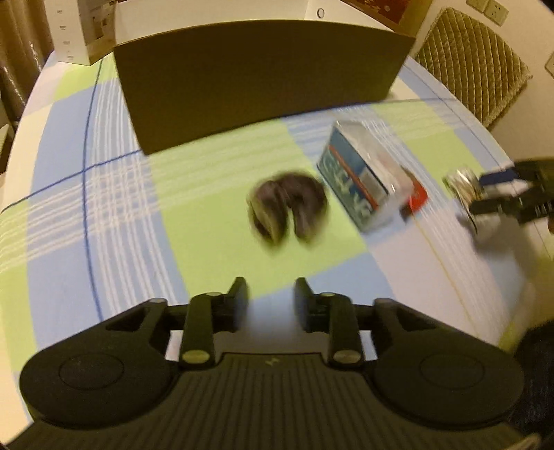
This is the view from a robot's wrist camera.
<question>How far back from the spot at pixel (160, 146) is the spot at pixel (461, 139) along the optical axis? [cm] Roughly is fine. Leave out the unit.</question>
<answer>11</answer>
<question>Tell me if the spot at pixel (94, 226) is beyond 9.2 centimeters from the camera. Return a boolean.</question>
<answer>True</answer>
<question>How far back from the lens is the spot at pixel (349, 337)? [cm] Roughly is fine. Leave out the unit.</question>
<answer>7</answer>
<question>Report the depth value at the spot at pixel (241, 219). [cm] Roughly is fine. Leave out the unit.</question>
<answer>21</answer>
<question>Which of the two, the spot at pixel (86, 135) or the spot at pixel (467, 126), is further from the camera?</question>
<answer>spot at pixel (467, 126)</answer>
<question>Can you estimate how far the spot at pixel (160, 146) is from the spot at pixel (241, 219)? [cm] Roughly is fine. Leave out the unit.</question>
<answer>11</answer>
